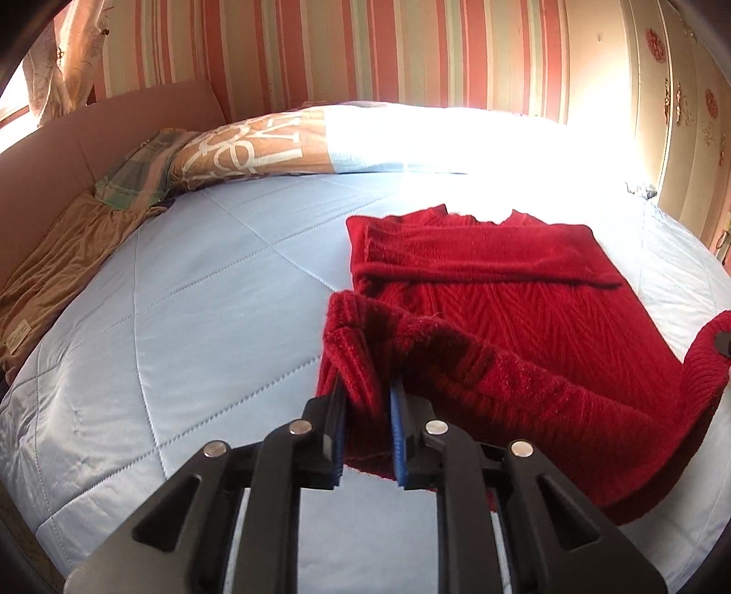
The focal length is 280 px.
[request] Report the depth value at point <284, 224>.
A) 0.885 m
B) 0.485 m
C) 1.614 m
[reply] B
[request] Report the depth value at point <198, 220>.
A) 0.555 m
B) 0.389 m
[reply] A
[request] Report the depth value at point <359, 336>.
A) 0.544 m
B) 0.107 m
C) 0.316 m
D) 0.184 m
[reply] B
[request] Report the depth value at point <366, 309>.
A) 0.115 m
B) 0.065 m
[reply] A
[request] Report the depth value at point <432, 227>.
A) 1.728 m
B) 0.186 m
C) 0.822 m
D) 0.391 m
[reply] D
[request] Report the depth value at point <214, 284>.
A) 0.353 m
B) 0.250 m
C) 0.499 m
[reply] A
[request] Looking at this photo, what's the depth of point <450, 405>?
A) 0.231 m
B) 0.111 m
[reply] B
